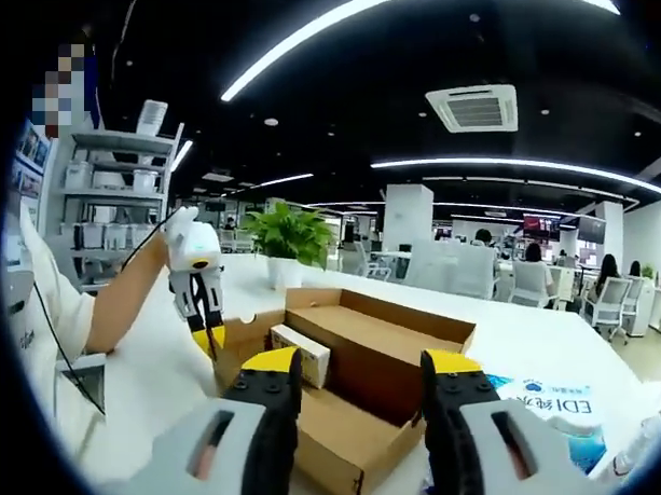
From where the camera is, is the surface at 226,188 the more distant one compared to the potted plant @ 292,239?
yes
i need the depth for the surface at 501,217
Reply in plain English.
The z-distance from the camera to the surface at 501,217 is 12.7 feet.
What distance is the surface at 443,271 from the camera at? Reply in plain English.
The surface at 443,271 appears at a camera distance of 3.4 feet.
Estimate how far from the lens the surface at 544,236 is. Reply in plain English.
The surface at 544,236 sits 6.6 feet from the camera.
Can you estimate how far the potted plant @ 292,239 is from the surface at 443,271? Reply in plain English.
Measured point to point, the surface at 443,271 and the potted plant @ 292,239 are 2.4 feet apart.
